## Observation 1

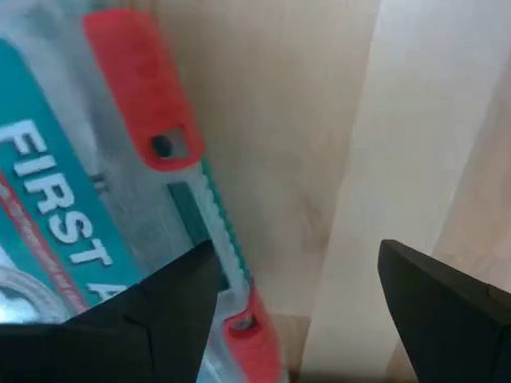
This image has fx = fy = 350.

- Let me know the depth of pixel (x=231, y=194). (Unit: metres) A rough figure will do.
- 0.14m.
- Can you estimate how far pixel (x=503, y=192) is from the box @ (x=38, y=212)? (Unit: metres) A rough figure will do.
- 0.16m.
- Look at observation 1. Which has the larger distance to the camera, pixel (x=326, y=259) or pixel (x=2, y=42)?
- Pixel (x=326, y=259).
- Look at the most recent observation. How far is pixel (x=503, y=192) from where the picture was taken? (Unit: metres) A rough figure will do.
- 0.13m.
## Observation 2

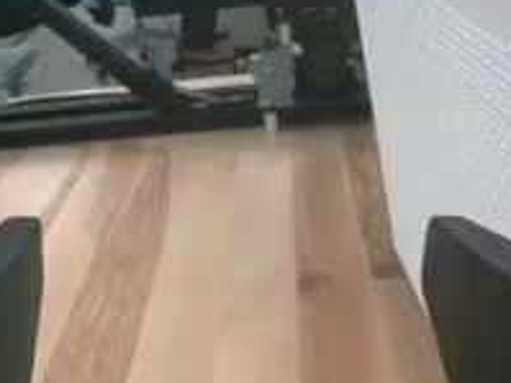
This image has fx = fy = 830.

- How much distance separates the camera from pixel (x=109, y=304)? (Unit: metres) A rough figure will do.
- 0.50m.
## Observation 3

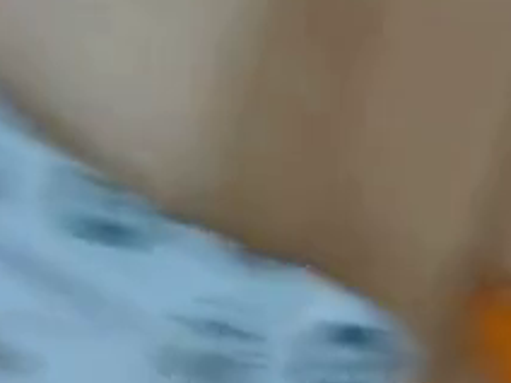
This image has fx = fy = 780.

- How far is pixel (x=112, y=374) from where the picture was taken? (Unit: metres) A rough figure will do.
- 0.22m.
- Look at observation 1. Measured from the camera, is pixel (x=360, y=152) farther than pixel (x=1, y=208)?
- Yes.
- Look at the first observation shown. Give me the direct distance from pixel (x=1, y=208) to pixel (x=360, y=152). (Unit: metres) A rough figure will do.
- 0.11m.
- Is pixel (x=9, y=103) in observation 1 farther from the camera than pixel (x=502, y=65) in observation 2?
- No.
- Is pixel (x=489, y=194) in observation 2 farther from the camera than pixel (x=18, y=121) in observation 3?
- Yes.
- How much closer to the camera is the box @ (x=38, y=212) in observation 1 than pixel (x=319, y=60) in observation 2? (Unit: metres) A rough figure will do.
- 0.67m.
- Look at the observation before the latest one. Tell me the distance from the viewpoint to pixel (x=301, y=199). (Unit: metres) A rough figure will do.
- 0.61m.
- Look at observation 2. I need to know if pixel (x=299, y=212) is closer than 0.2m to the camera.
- No.
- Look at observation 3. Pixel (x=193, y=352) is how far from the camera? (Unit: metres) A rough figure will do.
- 0.22m.
